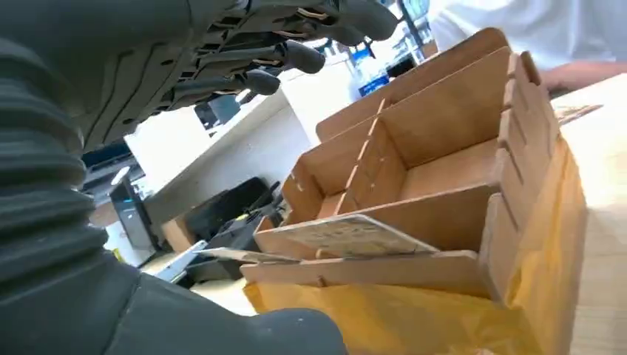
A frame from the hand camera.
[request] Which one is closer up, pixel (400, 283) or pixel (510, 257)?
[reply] pixel (510, 257)
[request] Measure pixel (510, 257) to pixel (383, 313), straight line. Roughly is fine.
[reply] 0.08 m
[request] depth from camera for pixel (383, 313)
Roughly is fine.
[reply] 0.17 m
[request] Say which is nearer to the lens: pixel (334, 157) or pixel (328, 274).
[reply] pixel (328, 274)
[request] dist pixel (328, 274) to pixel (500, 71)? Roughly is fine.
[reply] 0.16 m
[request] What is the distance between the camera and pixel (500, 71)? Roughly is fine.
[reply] 0.20 m
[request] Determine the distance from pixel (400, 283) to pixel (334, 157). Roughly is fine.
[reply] 0.18 m
